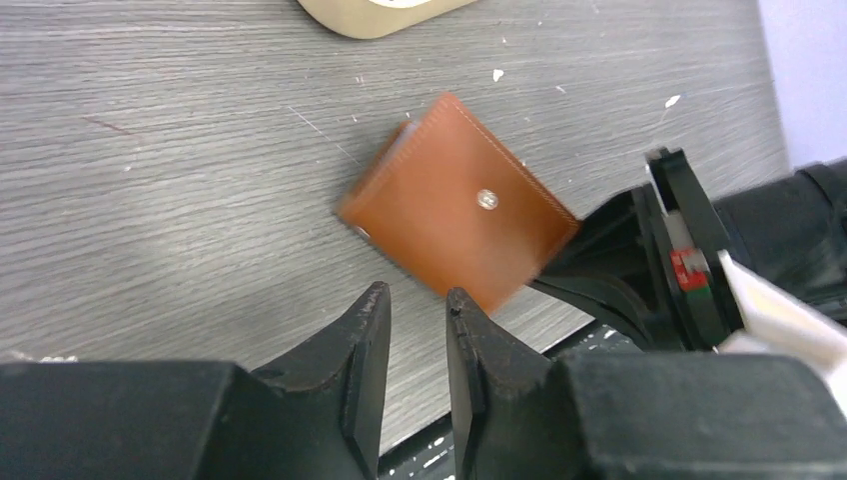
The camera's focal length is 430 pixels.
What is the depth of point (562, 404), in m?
0.036
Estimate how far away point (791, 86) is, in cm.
56.8
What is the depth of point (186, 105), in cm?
18.8
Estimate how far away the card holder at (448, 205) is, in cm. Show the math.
True size ≈ 7.8 cm
Edges: (402, 266), (513, 155)
Size in the image = √((513 − 402)² + (266 − 155)²) = 157 px
Distance from the camera = focal length × true size / size in the image = 430 × 7.8 / 157 = 21.4 cm
